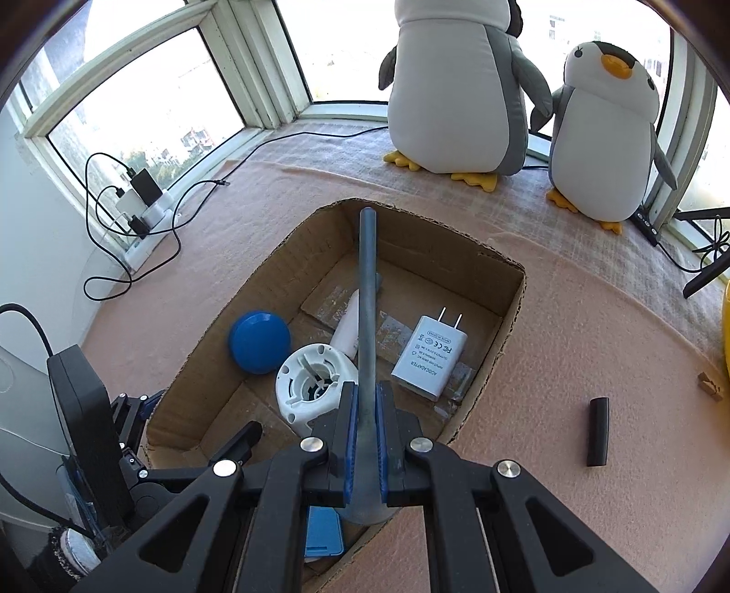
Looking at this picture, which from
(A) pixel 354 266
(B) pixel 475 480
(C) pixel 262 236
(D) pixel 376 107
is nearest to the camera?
(B) pixel 475 480

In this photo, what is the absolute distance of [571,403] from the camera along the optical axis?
0.542 feet

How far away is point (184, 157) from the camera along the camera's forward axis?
0.43 metres

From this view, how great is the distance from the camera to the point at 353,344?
19.9 cm

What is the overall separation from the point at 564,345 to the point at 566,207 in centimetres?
17.9

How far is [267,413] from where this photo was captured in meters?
0.21

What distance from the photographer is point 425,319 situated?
189 mm

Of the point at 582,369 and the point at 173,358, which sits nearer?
the point at 582,369

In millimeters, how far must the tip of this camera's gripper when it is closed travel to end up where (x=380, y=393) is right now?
20

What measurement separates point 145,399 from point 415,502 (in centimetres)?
24.6

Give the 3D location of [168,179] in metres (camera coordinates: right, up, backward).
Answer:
(-0.407, 0.282, -0.423)

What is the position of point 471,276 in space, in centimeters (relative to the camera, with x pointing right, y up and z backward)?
(7.8, 3.0, -19.6)

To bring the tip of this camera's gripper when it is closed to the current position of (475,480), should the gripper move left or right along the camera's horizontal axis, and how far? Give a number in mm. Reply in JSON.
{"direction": "right", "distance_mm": 29}

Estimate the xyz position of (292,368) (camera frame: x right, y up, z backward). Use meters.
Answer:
(-0.048, -0.034, -0.178)

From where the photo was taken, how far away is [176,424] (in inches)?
7.15

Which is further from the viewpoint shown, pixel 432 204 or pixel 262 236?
pixel 262 236

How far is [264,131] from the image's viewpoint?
20.06 inches

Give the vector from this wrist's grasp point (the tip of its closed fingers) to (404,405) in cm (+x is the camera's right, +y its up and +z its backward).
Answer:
(2.6, -2.7, -6.4)

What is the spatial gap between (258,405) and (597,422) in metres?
0.27

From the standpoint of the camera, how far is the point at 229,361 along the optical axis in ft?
0.68

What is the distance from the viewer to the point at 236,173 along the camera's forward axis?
0.43m

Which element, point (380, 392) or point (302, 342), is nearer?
point (380, 392)

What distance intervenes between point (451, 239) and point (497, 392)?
11.5cm

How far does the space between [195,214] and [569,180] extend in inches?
21.29

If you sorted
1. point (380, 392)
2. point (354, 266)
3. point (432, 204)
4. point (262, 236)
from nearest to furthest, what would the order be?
point (380, 392)
point (354, 266)
point (432, 204)
point (262, 236)

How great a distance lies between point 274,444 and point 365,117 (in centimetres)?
51.7

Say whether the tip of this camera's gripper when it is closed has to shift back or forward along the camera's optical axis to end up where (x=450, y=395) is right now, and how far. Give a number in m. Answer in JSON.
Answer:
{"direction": "forward", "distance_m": 0.058}
